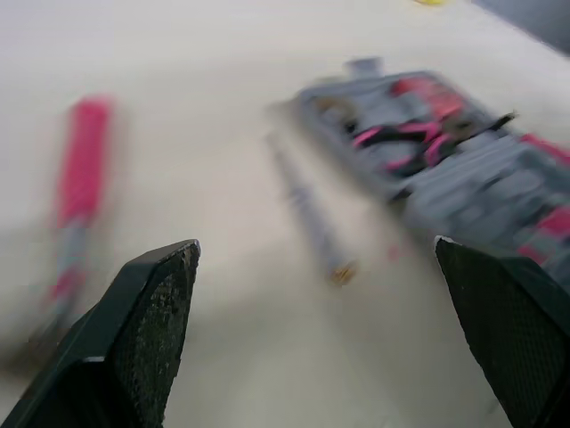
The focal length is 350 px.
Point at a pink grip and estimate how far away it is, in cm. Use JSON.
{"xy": [82, 178], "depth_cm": 18.6}
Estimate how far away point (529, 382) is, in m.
0.065
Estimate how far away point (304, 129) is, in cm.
27.6
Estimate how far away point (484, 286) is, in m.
0.079
